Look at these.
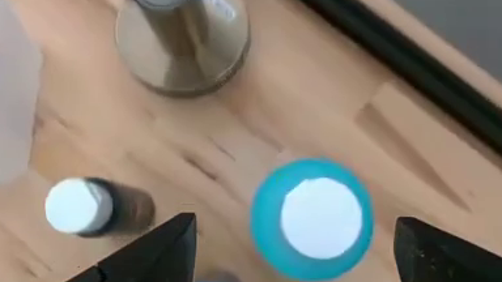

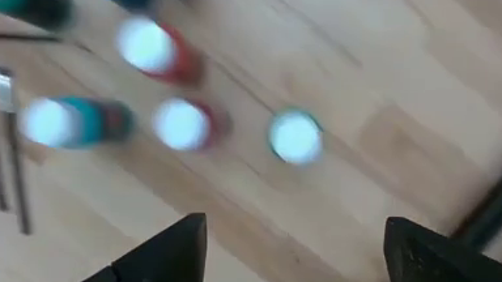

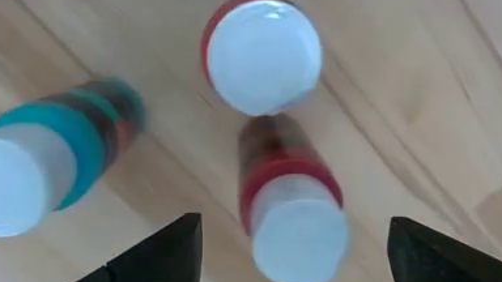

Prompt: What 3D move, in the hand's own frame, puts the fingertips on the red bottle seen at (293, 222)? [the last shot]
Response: Left by 0.002 m, up by 0.002 m and forward by 0.002 m.

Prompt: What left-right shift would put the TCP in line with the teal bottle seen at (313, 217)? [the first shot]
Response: Right by 0.008 m.

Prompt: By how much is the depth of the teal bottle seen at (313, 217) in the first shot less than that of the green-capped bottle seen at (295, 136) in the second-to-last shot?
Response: 0.093 m.

